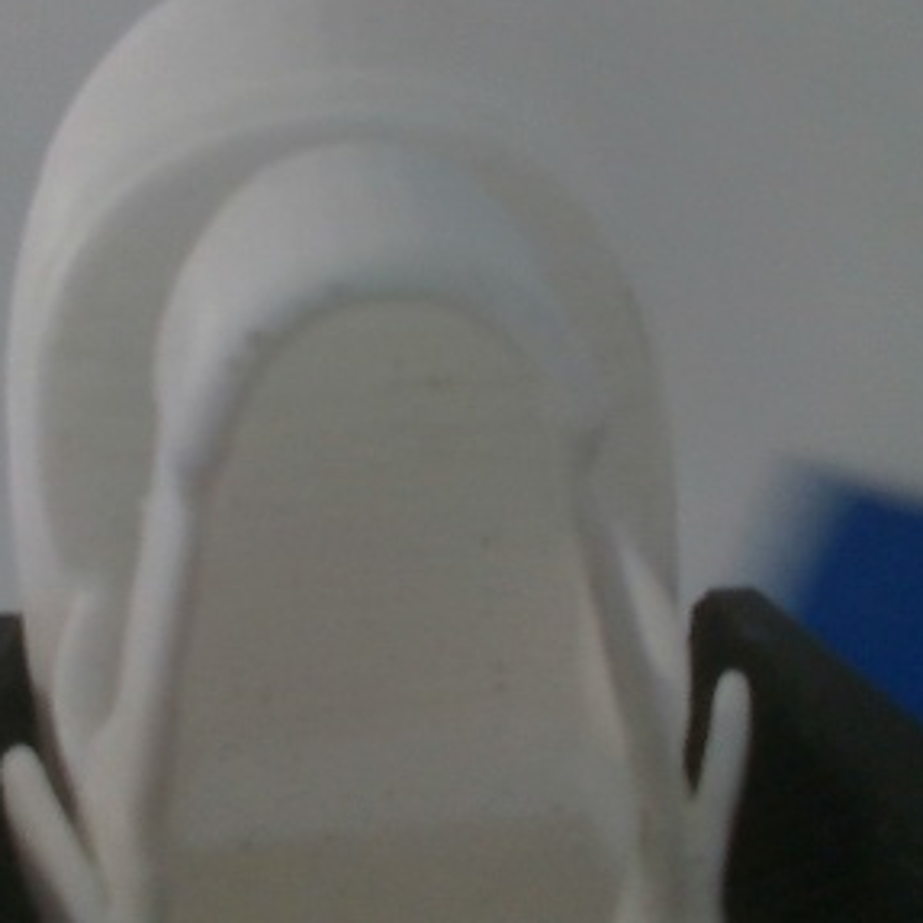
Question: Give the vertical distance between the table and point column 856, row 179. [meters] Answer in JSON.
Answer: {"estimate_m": 0.000}

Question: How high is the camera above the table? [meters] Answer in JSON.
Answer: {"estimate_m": 0.202}

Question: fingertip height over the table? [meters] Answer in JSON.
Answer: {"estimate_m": 0.091}

